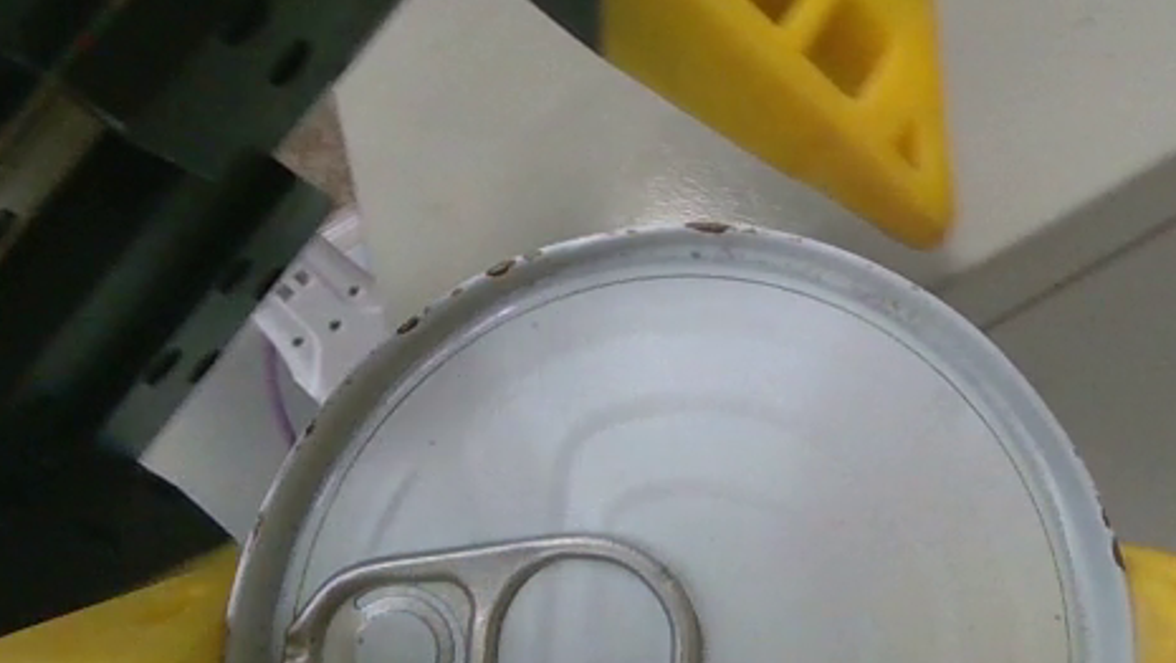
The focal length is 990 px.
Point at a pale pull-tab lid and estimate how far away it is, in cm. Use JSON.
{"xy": [393, 649], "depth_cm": 8.2}
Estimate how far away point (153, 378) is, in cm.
14.1
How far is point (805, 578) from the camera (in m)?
0.083
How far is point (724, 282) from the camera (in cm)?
8.6
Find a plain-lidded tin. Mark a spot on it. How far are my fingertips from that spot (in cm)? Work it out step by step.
Where the fingertips would meet: pixel (679, 608), depth ≈ 9.3 cm
Plain-lidded tin: pixel (757, 423), depth ≈ 8.5 cm
Forward = object depth - fingertip depth = 8.5 - 9.3 = -0.8 cm
Right of the fingertips ≈ 0.7 cm
Down from the fingertips ≈ -1.9 cm
Straight-line distance = √(forward² + right² + down²) = √((-0.8)² + 0.7² + (-1.9)²) = 2.2 cm
